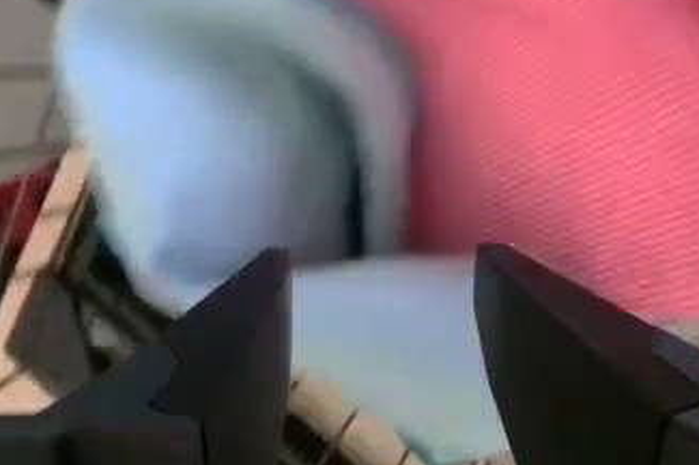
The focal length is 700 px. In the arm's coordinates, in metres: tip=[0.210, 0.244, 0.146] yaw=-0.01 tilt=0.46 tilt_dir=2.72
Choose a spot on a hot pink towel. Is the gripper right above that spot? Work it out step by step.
Hot pink towel: pixel (631, 85)
Spot straight below the gripper: (468, 194)
Error right in the image ~ 0.034 m
Error up in the image ~ 0.027 m
Image right, in the arm's axes = (cos(yaw), sin(yaw)) = (cos(-0.01), sin(-0.01)) = (1.000, -0.010)
Image up, in the arm's axes = (-sin(yaw), cos(yaw)) = (0.010, 1.000)
Move = error right * image right + error up * image up = 0.034 * (1.000, -0.010) + 0.027 * (0.010, 1.000) = (0.034, 0.027) m
New position = tip + move = (0.210, 0.244) + (0.034, 0.027) = (0.244, 0.271) m
Length of the move = sqrt(0.034**2 + 0.027**2) = 0.043 m
Lined up (within 0.02 m)? 0.043 >= 0.02, so no
